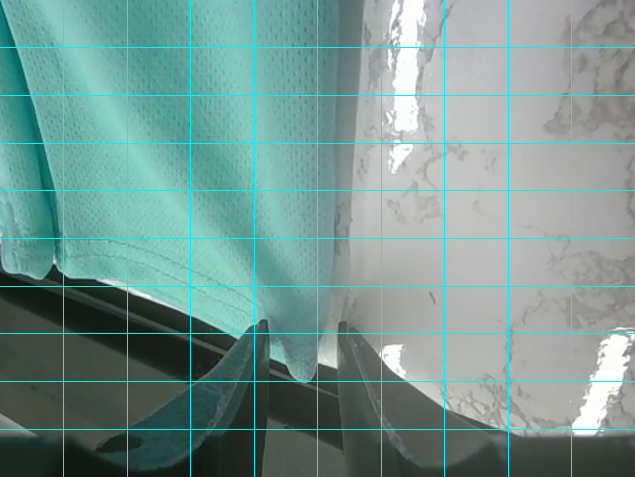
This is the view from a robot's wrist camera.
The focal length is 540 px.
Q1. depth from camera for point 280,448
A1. Approximately 19.4 cm

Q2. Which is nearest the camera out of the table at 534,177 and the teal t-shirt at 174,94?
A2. The table

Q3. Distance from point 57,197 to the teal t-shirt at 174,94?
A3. Approximately 6.0 cm

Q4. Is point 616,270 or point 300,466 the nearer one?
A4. Point 616,270

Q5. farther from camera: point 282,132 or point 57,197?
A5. Point 57,197

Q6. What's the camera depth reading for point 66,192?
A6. Approximately 15.9 cm

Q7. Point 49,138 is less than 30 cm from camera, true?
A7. Yes

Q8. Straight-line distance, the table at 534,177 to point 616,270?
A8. Approximately 2.4 cm

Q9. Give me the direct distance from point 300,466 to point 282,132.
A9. Approximately 13.1 cm

